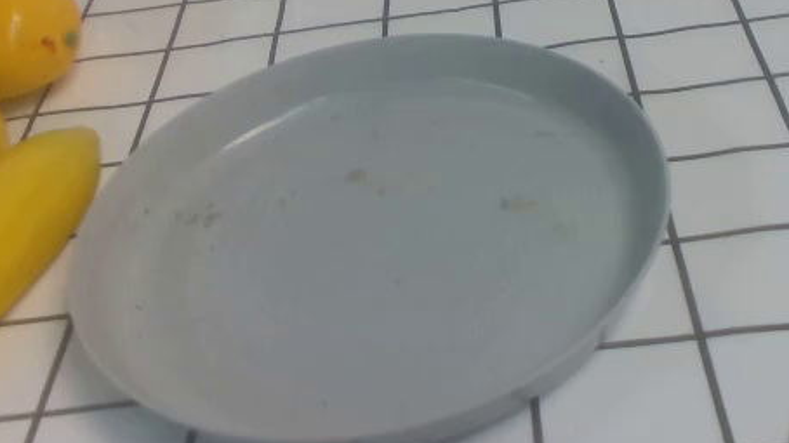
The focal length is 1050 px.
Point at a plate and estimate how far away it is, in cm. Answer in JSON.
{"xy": [362, 254], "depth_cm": 35.1}
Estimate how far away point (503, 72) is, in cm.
41.1
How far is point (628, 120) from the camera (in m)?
0.368
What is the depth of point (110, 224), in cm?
36.0
